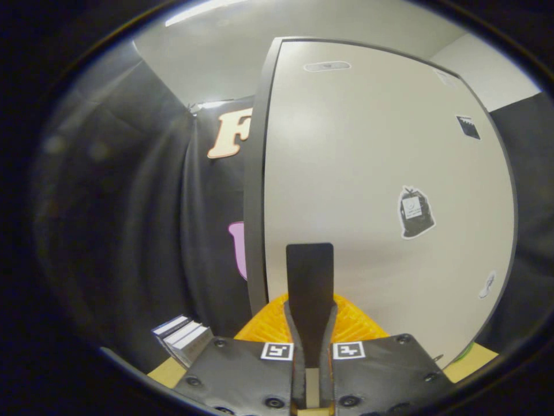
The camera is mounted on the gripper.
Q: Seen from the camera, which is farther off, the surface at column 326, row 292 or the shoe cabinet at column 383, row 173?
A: shoe cabinet at column 383, row 173
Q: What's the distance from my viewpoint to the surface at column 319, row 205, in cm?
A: 14.4
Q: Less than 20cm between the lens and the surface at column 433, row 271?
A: yes
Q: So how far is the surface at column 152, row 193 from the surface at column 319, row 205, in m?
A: 0.775
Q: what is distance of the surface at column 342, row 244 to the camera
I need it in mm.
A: 138
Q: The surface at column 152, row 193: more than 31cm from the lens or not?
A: yes
